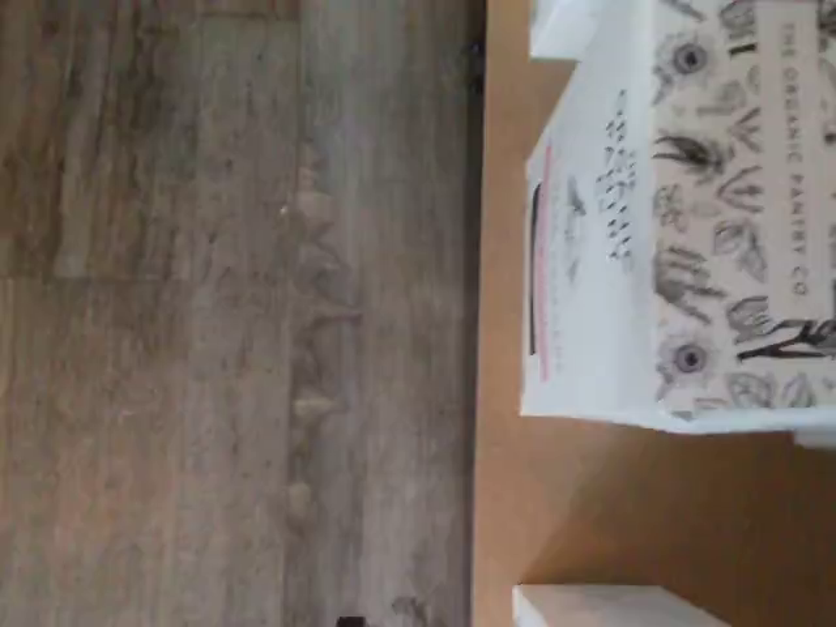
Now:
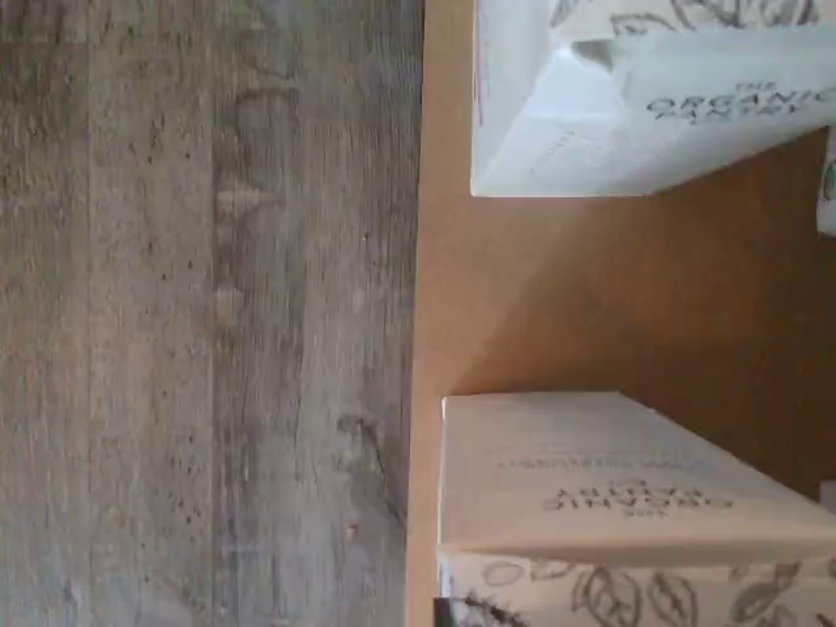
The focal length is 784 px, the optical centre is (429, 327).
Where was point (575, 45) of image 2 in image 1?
[671, 411]
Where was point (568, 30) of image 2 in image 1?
[667, 403]
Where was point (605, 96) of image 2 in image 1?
[679, 425]
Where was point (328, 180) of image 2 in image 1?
[386, 390]
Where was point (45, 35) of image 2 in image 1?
[155, 274]
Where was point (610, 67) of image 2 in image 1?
[688, 421]
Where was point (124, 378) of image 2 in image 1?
[206, 565]
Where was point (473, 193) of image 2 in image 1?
[520, 414]
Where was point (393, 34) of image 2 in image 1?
[440, 273]
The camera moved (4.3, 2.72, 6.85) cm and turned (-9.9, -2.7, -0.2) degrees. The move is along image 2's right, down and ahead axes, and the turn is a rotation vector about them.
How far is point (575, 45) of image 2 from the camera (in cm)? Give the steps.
Match in image 1: (671, 411)
Lens distortion: small
Corrected for the turn = (671, 411) rotated by (9.9, 2.7, 0.2) degrees = (711, 276)
Parallax in y = 276 − 45 = 231 px
Pixels from centre = 276 − 327 = -51 px
Depth = (focal length × move down − pixels from centre × move ahead) / parallax = (784 × 2.72 − (-51) × 6.85) / 231 = (2132.48 − (-349.35)) / 231 = 2481.83 / 231 = 10.7 cm
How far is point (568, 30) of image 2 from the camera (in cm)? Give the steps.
Match in image 1: (667, 403)
Lens distortion: small
Corrected for the turn = (667, 403) rotated by (9.9, 2.7, 0.2) degrees = (708, 268)
Parallax in y = 268 − 30 = 238 px
Pixels from centre = 268 − 327 = -59 px
Depth = (focal length × move down − pixels from centre × move ahead) / parallax = (784 × 2.72 − (-59) × 6.85) / 238 = (2132.48 − (-404.15)) / 238 = 2536.63 / 238 = 10.7 cm
